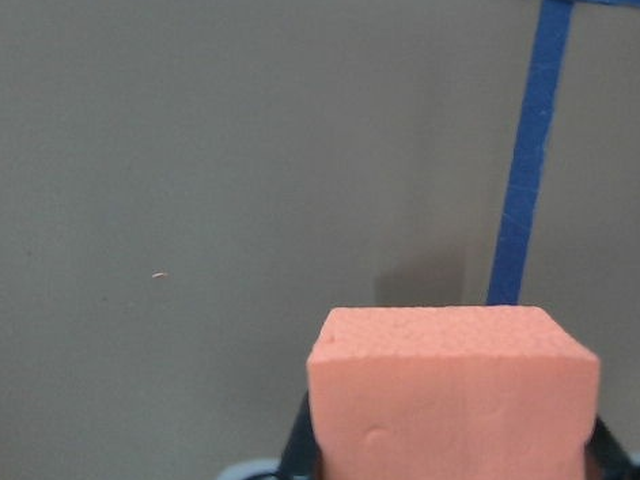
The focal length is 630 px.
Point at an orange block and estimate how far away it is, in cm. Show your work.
Pixel: (453, 412)
Edge pixels: (311, 412), (594, 412)
Size in pixels = 594 - 311 = 283 px
True size ~ 5.5 cm
Depth = focal length * true size / size in pixels = 630 * 5.5 / 283 = 12.2 cm
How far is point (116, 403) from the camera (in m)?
0.210
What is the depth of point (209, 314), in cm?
20.6
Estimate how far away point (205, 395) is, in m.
0.208
